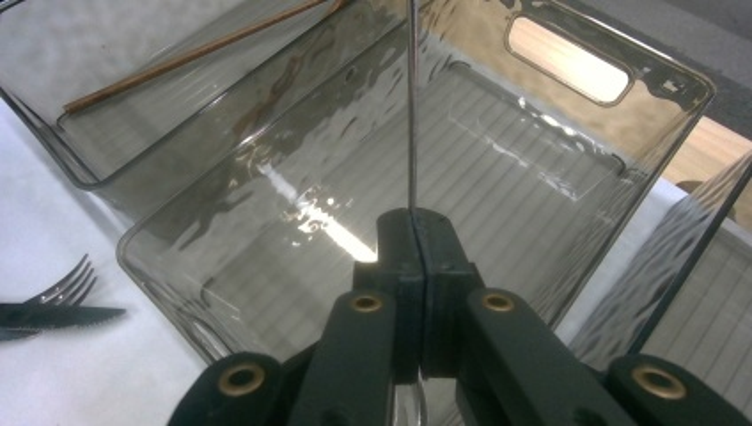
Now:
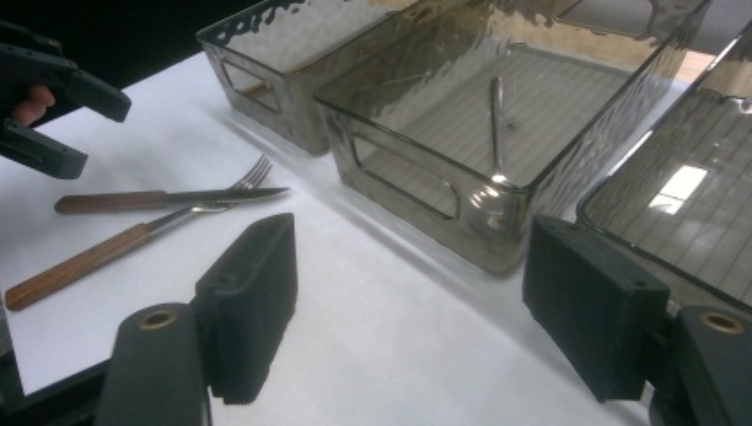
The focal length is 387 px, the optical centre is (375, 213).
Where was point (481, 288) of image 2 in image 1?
out of view
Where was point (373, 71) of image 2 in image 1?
[229, 178]
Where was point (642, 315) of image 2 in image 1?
on the gripper
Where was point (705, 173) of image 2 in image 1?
hidden
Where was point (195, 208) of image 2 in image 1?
out of view
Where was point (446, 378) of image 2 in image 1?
out of view
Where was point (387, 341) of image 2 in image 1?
out of view
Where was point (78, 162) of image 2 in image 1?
out of view
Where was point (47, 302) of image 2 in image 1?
out of view
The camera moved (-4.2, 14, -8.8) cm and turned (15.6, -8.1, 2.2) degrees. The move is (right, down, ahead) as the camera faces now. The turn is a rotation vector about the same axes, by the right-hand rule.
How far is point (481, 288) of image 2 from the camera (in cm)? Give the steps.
In image 1: out of view, so can't triangulate
Depth by eye: about 22.6 cm
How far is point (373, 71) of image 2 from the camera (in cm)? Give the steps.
In image 1: (229, 178)
Lens distortion: small
Without the rotation = (229, 178) rotated by (-15.6, 8.1, -2.2) degrees = (288, 288)
Parallax in y = 288 - 71 = 217 px
Pixels from centre = 288 - 213 = 75 px
Depth = (focal length * move down - pixels from centre * move ahead) / parallax = (387 * 14 - 75 * (-8.8)) / 217 = (5418 - (-660)) / 217 = 6078 / 217 = 28.0 cm
